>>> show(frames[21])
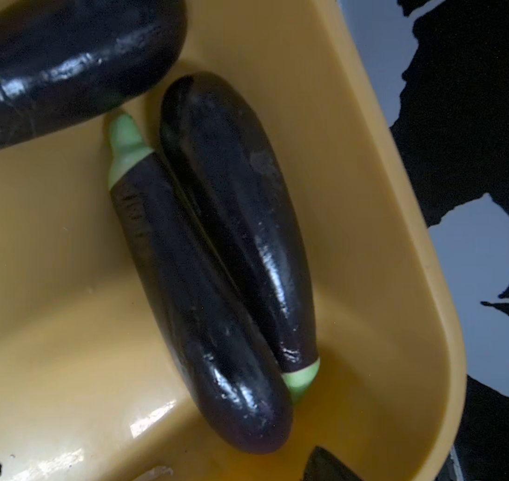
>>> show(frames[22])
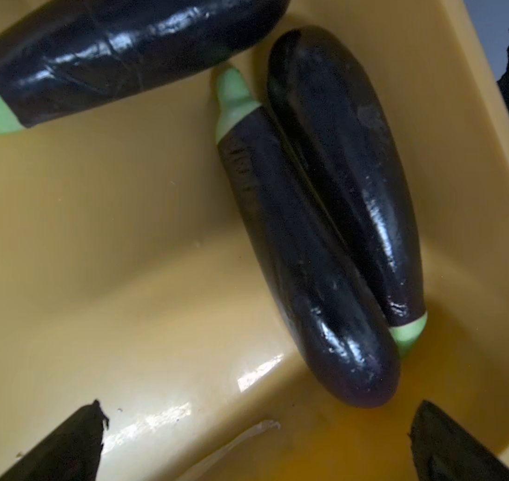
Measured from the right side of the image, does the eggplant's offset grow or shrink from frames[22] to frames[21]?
Grow
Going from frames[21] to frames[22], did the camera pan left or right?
Left
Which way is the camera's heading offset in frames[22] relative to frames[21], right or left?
Left
